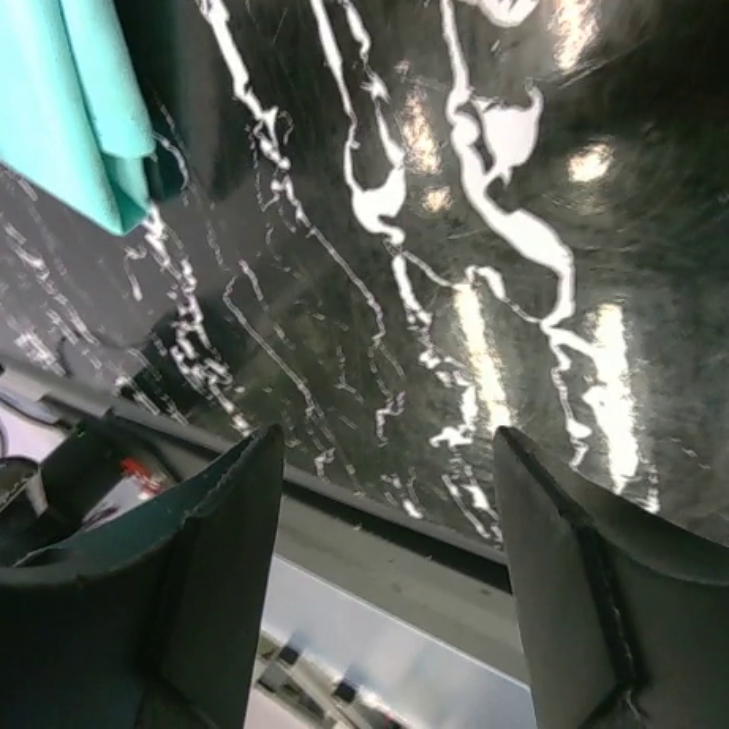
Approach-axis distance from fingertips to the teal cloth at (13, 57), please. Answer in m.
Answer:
0.103 meters
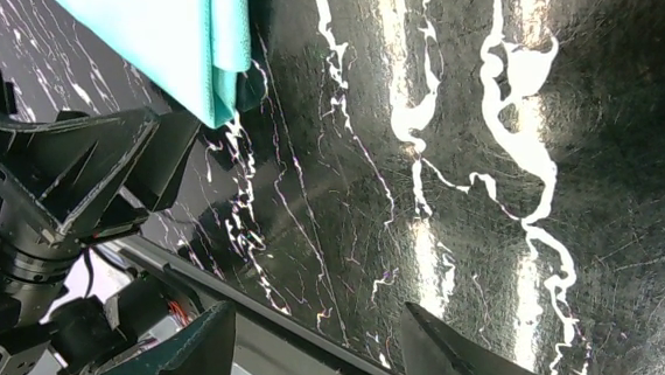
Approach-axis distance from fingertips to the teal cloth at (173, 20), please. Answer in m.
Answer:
0.132 meters
